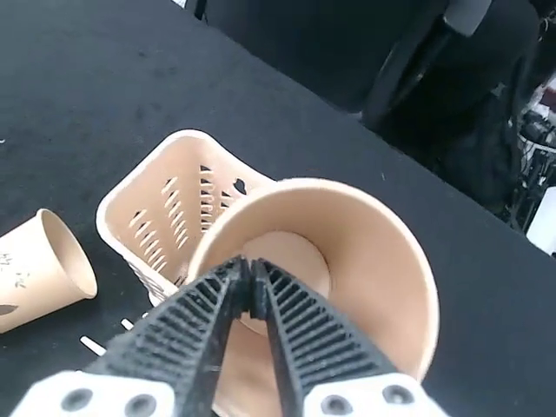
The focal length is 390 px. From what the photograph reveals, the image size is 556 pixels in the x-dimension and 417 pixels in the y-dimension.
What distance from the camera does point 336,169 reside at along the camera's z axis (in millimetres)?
388

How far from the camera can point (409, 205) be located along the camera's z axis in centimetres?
38.2

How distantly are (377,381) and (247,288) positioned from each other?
57mm

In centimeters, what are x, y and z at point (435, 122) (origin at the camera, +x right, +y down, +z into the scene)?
(39.8, -19.7, 97.2)

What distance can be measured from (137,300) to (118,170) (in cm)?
12.0

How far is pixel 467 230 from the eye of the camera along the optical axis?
14.95 inches

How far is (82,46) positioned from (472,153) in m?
0.838

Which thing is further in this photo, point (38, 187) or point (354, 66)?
point (354, 66)

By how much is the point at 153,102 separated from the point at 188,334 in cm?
34.0

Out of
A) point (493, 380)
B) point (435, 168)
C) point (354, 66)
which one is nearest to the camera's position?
point (493, 380)

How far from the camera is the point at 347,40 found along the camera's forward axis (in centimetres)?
63.3

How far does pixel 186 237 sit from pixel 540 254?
0.333 metres

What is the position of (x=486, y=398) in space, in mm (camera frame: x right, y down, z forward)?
(174, 160, 324)

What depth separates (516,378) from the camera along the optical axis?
13.09 inches

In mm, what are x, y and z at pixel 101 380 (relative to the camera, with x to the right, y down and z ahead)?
(-34, 35, 77)

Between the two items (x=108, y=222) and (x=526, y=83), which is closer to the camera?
(x=108, y=222)

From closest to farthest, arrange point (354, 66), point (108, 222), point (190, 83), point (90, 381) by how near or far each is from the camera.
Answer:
point (90, 381) → point (108, 222) → point (190, 83) → point (354, 66)

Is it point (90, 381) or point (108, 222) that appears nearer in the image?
point (90, 381)

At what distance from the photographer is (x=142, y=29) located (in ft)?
1.396

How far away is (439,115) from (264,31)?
0.503 m

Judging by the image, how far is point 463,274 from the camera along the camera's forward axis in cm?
36.2

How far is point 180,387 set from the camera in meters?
0.080

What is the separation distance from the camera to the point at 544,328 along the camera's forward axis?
1.154ft
